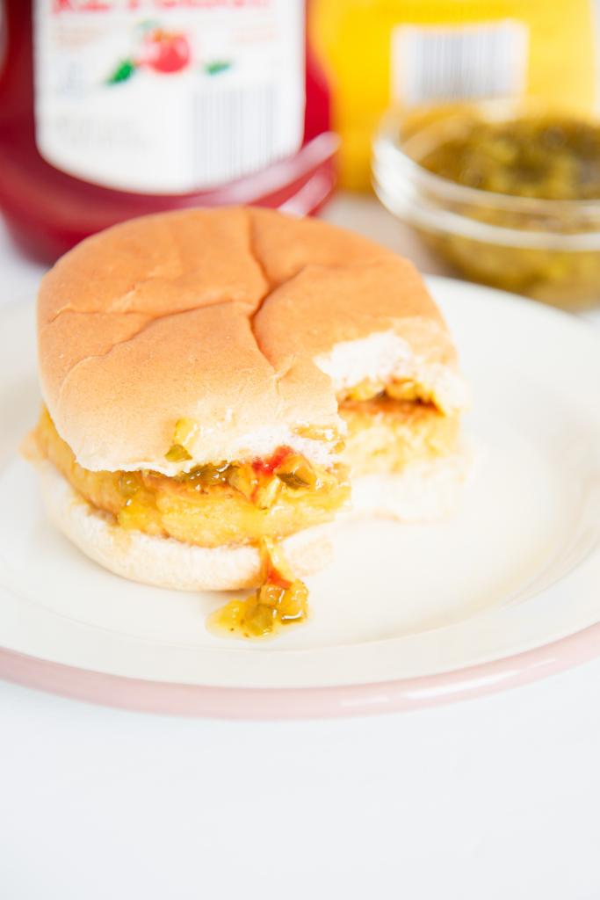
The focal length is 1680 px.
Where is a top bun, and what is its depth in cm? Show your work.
Pixel: (228, 334)
Endpoints: (41, 355), (441, 315)
Size in pixels = sqrt((441 - 41)^2 + (355 - 315)^2) = 402 px
Real size ≈ 9.7 cm
Depth = focal length * real size / size in pixels = 1680 * 9.7 / 402 = 40.5 cm
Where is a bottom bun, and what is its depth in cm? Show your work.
Pixel: (168, 550)
Endpoints: (52, 520), (320, 569)
Size in pixels = sqrt((320 - 52)^2 + (569 - 520)^2) = 272 px
Real size ≈ 6.3 cm
Depth = focal length * real size / size in pixels = 1680 * 6.3 / 272 = 38.9 cm
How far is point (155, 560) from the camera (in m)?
0.39
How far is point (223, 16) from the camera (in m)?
0.51
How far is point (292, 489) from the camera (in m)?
0.39
